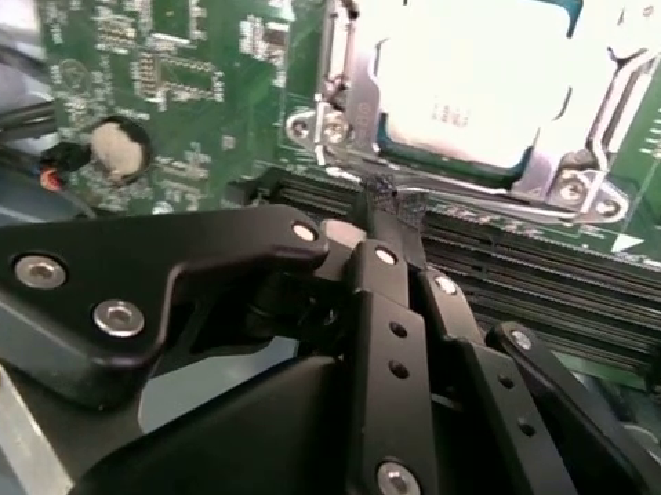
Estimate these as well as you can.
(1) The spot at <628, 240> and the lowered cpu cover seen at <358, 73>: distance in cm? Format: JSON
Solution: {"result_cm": 9.2}
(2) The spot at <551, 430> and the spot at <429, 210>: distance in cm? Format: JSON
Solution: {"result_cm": 8.4}
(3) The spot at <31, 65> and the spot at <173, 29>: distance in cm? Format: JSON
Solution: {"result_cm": 8.0}
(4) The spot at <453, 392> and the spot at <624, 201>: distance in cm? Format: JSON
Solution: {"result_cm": 8.9}
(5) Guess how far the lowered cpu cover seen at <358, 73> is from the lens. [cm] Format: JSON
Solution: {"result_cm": 15.1}
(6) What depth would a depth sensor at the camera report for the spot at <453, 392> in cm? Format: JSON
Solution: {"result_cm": 9.6}
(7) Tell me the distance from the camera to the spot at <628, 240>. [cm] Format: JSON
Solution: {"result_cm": 15.7}
